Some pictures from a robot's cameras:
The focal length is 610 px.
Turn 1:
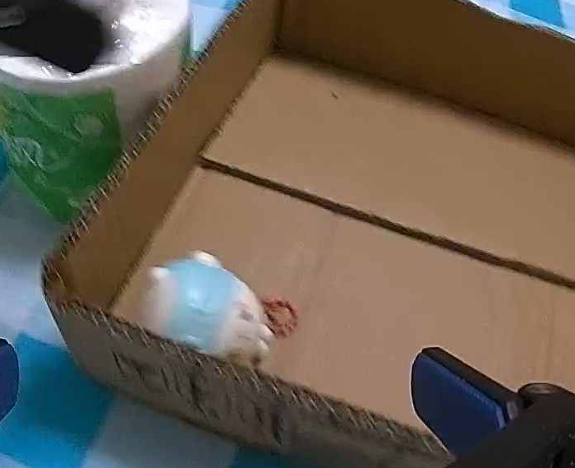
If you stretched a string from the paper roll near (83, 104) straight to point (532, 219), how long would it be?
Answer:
9.5 inches
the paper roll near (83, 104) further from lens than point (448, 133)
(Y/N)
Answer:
N
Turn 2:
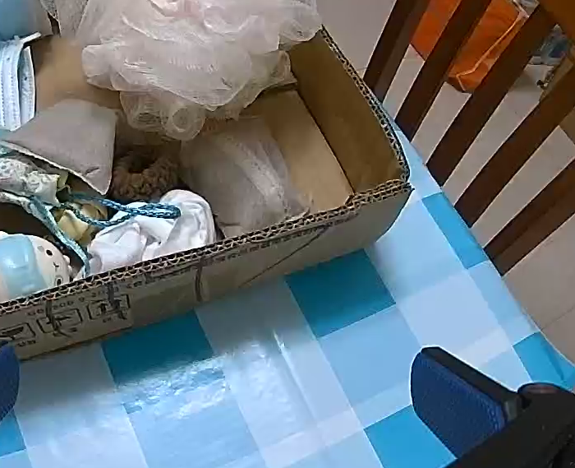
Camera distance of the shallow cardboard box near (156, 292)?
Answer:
11.5 inches
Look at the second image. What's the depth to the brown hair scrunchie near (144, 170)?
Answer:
12.7 inches
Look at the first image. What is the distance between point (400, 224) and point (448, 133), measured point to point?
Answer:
3.3 inches
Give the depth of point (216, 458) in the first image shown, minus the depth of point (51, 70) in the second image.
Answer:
-5.9 inches
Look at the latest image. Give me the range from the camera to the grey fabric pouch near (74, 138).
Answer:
12.4 inches
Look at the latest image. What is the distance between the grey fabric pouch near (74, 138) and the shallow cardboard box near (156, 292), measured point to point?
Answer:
3.8 inches
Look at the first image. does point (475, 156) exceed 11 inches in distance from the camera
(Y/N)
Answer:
Y
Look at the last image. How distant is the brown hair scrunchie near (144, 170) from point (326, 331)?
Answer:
5.3 inches
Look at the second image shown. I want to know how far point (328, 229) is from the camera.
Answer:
12.4 inches
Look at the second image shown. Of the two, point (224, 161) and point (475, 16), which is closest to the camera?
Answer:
point (224, 161)
